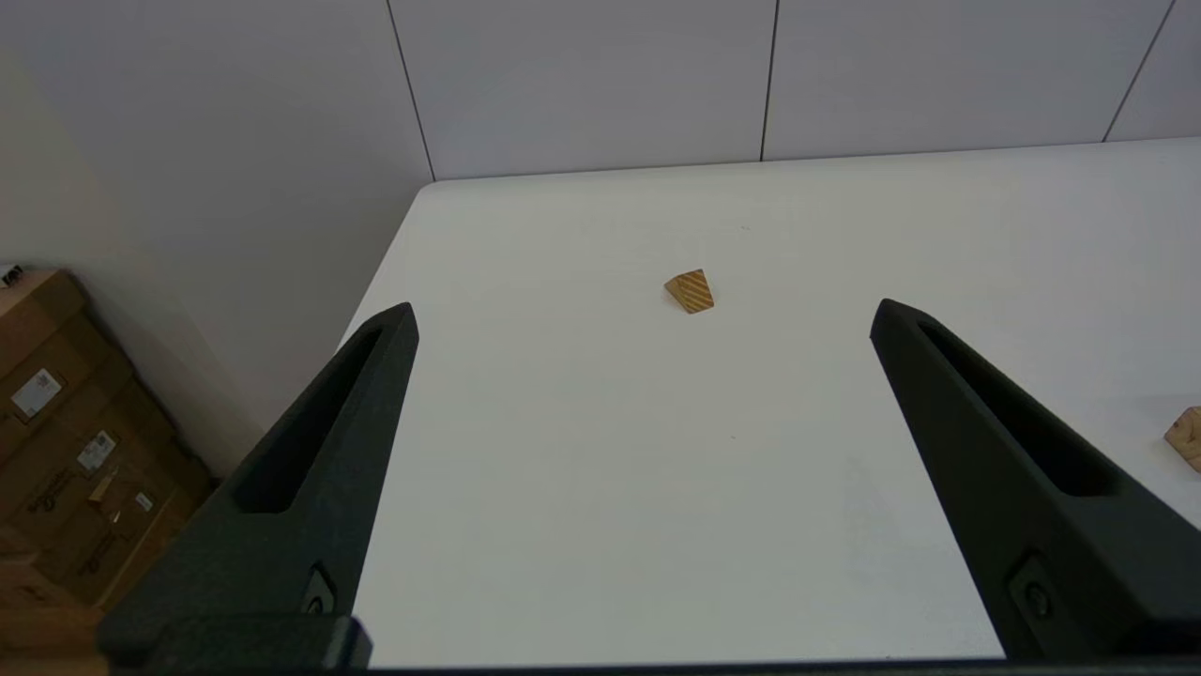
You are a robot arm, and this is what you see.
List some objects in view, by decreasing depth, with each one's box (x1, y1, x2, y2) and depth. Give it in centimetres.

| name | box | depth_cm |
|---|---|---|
| brown cardboard box | [100, 489, 195, 611] | 116.6 |
| brown cardboard box | [0, 469, 175, 608] | 98.7 |
| brown cardboard box | [47, 351, 133, 435] | 94.2 |
| brown cardboard box | [0, 380, 173, 553] | 91.0 |
| brown cardboard box | [0, 314, 114, 461] | 86.8 |
| brown cardboard box | [0, 270, 85, 376] | 86.1 |
| small wooden block | [664, 269, 714, 314] | 52.7 |

